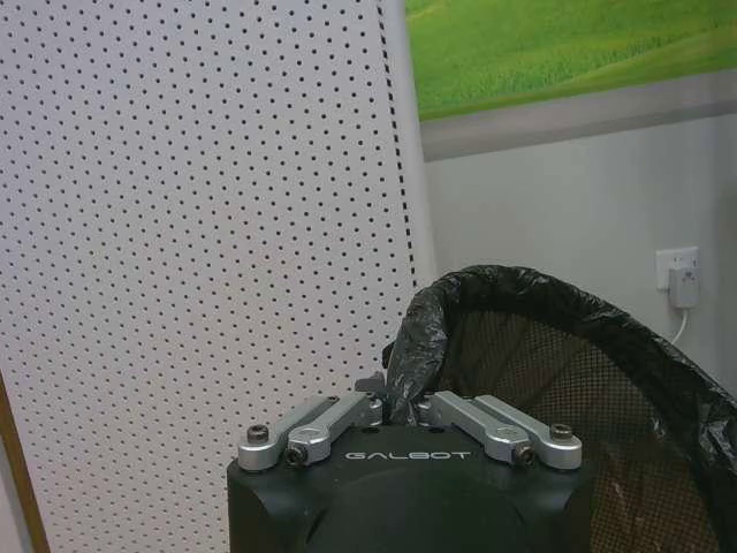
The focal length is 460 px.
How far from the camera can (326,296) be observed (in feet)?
1.640

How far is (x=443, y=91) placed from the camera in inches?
37.34

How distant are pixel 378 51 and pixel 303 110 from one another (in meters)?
0.095

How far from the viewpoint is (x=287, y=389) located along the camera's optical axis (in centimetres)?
52.3

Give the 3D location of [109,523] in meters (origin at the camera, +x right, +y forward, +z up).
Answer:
(-0.336, 0.581, -0.311)

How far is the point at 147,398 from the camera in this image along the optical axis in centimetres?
54.4

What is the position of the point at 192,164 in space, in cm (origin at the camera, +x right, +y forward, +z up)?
(-19.2, 49.0, 12.9)

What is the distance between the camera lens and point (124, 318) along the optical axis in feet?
1.736

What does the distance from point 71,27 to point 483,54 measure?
2.421 feet

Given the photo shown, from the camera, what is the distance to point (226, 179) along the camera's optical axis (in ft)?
1.604

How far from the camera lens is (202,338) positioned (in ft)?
1.717

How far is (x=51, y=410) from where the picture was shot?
56.1 centimetres

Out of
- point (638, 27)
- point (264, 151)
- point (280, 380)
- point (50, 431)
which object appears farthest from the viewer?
point (638, 27)

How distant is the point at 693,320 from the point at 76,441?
1151 mm

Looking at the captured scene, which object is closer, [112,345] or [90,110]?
[90,110]

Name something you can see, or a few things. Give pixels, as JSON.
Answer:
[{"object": "bin", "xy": [553, 369]}]

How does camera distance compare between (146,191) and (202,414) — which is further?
(202,414)

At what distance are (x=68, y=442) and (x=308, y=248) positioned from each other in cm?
40.1
